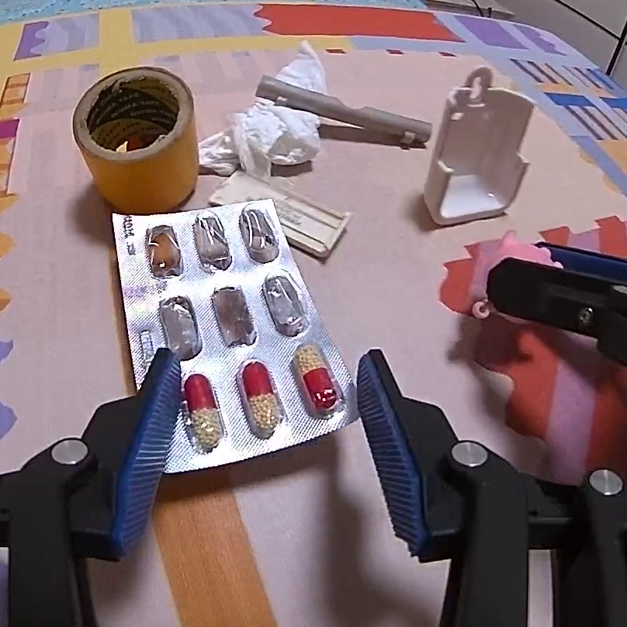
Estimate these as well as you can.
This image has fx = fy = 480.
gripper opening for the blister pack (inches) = 2.2
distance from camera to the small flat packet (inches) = 7.8
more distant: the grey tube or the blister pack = grey tube
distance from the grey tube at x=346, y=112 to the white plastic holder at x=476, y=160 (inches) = 2.8
